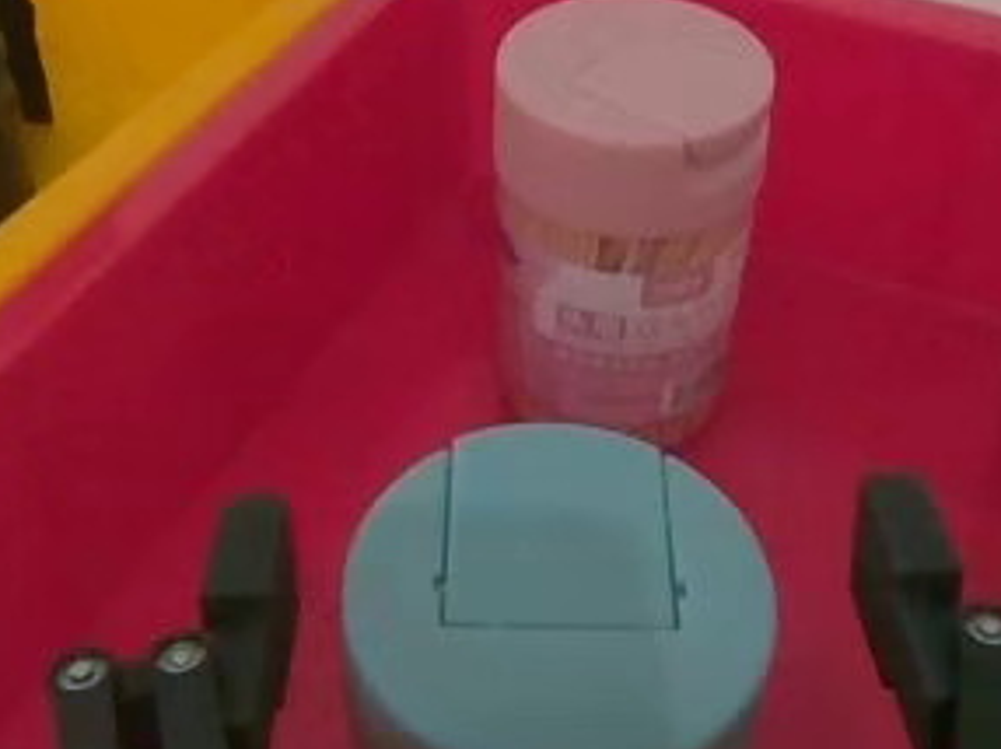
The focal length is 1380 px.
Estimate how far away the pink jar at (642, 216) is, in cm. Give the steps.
Real size ≈ 4.6 cm
Opposite edges: (500, 198), (750, 230)
Size in the image = √((750 - 500)² + (230 - 198)²) = 252 px
Depth = focal length × real size / size in the image = 1380 × 4.6 / 252 = 25.2 cm
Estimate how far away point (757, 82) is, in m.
0.242
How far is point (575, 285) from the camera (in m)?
0.249
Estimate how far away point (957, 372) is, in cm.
30.2
